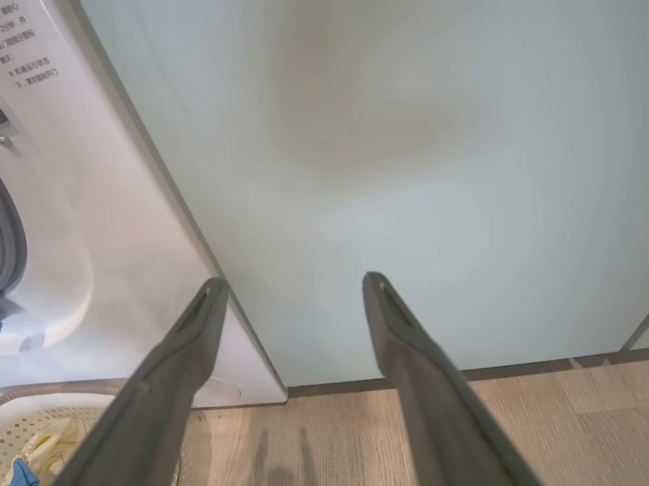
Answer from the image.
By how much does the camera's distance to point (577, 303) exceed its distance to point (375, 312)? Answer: 24.6 centimetres.
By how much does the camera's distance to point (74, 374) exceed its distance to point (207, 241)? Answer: 14.4 centimetres.
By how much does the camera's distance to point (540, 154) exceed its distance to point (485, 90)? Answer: 3.1 centimetres.
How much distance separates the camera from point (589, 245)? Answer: 28.6 centimetres.
